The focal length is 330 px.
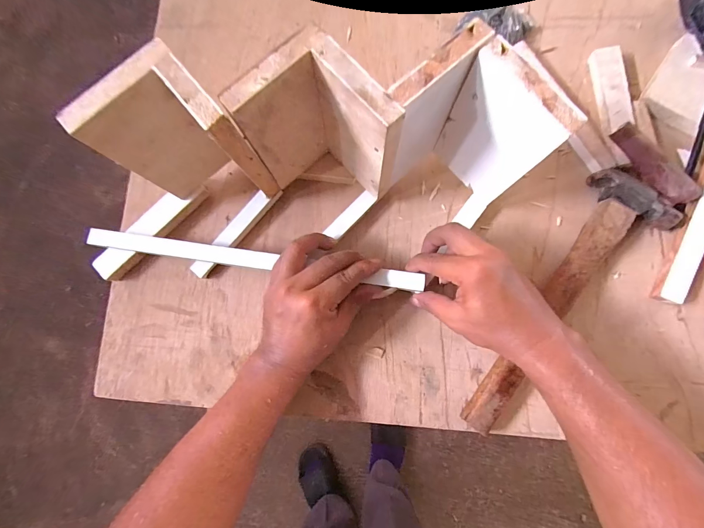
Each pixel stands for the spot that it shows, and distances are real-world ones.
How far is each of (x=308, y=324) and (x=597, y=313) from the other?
0.996ft

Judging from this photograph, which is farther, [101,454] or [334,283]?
[101,454]

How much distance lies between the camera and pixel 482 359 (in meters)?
0.354

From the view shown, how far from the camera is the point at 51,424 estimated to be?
1.023 metres

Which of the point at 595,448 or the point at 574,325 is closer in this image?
the point at 595,448

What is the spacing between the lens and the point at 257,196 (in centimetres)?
37.2

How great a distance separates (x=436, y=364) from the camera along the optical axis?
35.9 cm

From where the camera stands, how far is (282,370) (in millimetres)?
310

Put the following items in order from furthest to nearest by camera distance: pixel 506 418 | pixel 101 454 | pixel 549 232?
pixel 101 454
pixel 549 232
pixel 506 418

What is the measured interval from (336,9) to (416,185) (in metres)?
0.251

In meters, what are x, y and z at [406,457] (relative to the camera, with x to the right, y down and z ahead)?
(0.159, 0.569, 0.977)

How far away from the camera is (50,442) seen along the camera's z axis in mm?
1022

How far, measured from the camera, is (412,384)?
1.168ft

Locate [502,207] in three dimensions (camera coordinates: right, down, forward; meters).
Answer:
(0.169, -0.063, 0.373)

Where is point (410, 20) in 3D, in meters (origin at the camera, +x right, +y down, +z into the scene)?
(0.073, -0.304, 0.414)

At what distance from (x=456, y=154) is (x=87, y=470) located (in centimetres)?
144.2

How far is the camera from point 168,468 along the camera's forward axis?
0.895ft

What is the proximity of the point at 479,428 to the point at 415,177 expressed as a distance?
0.272 meters

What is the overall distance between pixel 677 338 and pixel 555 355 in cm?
19.4

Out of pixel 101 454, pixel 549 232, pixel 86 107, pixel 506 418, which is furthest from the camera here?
pixel 101 454

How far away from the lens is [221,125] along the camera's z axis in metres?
0.234

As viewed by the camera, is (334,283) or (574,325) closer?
(334,283)

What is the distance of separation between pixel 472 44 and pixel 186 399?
0.421 metres
